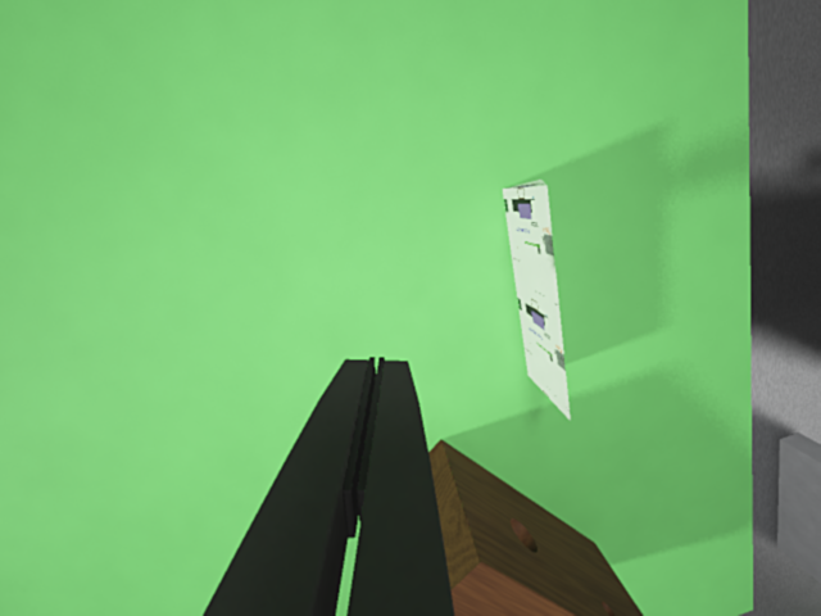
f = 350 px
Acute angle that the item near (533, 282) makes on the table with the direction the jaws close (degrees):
76 degrees
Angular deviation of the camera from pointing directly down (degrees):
18 degrees
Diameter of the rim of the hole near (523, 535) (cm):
1.9 cm
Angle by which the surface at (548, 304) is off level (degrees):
90 degrees
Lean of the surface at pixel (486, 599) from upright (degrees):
90 degrees
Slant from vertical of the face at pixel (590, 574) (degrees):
0 degrees
